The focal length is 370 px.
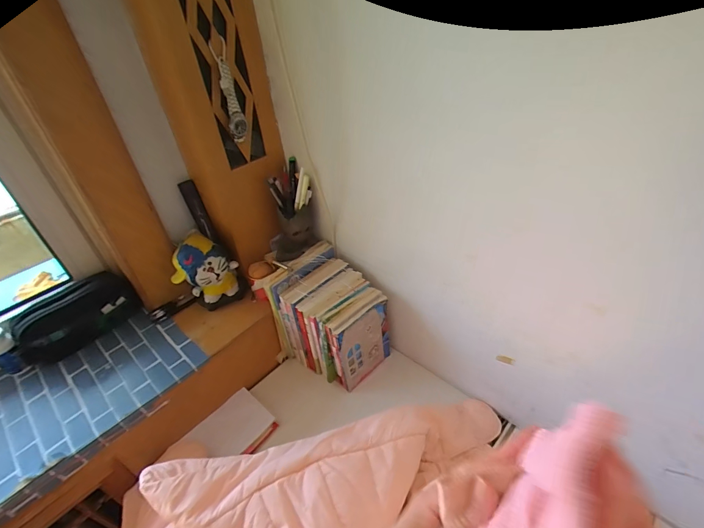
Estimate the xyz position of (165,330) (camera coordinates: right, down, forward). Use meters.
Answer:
(-0.432, 0.155, 0.855)

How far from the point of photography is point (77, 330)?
0.777m

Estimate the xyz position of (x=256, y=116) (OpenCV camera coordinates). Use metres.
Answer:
(-0.201, -0.312, 0.779)

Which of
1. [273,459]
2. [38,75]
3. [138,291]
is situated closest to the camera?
[273,459]

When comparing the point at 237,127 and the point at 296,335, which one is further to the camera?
the point at 296,335

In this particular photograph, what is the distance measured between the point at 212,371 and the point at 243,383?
111 millimetres

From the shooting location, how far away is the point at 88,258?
96.5 centimetres

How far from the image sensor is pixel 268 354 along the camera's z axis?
0.923 m

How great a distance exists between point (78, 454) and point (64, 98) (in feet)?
2.130

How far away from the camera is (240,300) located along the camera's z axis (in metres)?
0.907

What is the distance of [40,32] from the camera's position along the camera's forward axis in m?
0.686

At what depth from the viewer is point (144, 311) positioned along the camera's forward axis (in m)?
0.903

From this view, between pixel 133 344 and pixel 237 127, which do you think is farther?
pixel 133 344

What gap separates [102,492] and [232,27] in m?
0.921

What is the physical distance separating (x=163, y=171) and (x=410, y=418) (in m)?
0.755

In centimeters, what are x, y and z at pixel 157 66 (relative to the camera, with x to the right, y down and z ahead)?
(-35.7, -36.1, 67.6)

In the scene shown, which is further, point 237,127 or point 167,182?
point 167,182

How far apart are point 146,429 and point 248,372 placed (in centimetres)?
23.7

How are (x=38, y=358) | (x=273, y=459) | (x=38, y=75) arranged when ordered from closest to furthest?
(x=273, y=459)
(x=38, y=75)
(x=38, y=358)

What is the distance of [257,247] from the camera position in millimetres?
918

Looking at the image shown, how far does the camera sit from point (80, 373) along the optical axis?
76.1 centimetres

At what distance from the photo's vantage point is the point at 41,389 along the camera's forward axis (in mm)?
731

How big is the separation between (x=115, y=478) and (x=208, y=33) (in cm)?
84.9
